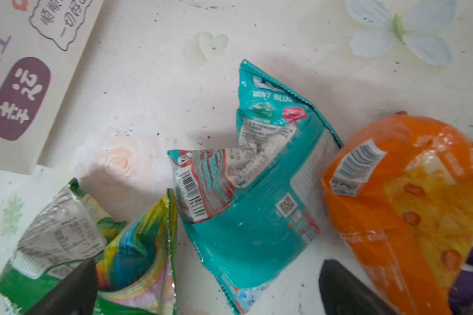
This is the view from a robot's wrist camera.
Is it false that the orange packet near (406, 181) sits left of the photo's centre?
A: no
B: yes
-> B
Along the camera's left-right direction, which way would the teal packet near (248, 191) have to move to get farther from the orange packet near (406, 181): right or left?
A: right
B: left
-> B
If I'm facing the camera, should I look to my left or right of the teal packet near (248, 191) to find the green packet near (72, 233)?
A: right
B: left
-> A
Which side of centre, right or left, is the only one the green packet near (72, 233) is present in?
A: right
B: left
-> B
